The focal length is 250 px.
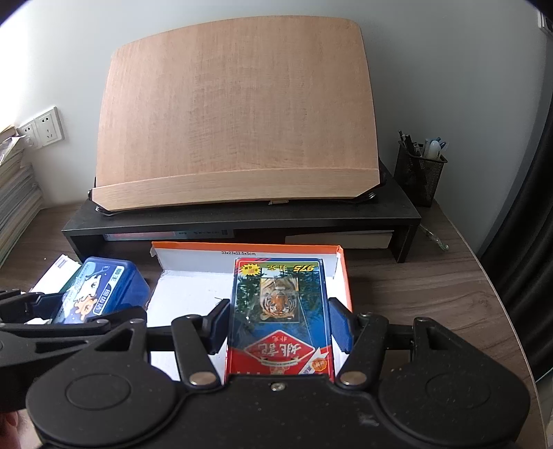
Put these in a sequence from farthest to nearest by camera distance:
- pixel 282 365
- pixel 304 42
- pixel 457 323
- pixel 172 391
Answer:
pixel 304 42, pixel 457 323, pixel 282 365, pixel 172 391

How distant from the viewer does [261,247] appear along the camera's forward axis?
0.289 meters

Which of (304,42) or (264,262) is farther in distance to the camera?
(304,42)

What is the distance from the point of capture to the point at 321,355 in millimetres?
116

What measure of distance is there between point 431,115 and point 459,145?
0.340 feet

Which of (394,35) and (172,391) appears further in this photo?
(394,35)

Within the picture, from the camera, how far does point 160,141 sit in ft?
0.963

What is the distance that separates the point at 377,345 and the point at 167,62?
15.68 inches

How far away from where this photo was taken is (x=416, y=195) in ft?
1.355

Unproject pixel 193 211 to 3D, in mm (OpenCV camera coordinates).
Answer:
(-99, -36, 290)

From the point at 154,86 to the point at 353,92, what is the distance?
26.9 cm

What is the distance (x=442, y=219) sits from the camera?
394 millimetres

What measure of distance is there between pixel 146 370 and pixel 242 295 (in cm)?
8.6

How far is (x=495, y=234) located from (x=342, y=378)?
76.7 centimetres

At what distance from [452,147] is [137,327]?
1.925 feet

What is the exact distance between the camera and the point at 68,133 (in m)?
0.387

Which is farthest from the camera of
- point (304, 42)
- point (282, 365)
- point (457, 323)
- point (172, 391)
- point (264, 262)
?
point (304, 42)

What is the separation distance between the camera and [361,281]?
1.000 feet

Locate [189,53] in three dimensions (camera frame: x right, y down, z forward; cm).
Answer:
(-12.3, -26.3, 27.3)

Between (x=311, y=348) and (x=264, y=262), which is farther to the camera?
(x=264, y=262)

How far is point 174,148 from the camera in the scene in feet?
0.969

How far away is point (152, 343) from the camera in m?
0.082

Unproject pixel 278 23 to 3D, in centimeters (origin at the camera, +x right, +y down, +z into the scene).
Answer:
(0.1, -30.6, 26.5)
